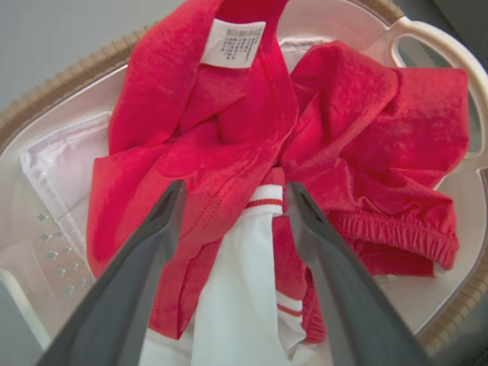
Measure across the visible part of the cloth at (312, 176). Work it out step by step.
True size ≈ 21.5 cm
Edge pixels: (103, 157), (432, 188)
Size in the image = √((432 − 103)² + (188 − 157)²) = 330 px
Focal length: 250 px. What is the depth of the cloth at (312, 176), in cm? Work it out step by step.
Distance from the camera = focal length × true size / size in the image = 250 × 21.5 / 330 = 16.3 cm
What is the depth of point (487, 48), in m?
0.287
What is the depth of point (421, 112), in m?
0.142
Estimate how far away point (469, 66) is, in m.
0.141
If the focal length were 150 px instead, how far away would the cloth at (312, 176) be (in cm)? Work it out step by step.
Distance from the camera = focal length × true size / size in the image = 150 × 21.5 / 330 = 9.8 cm
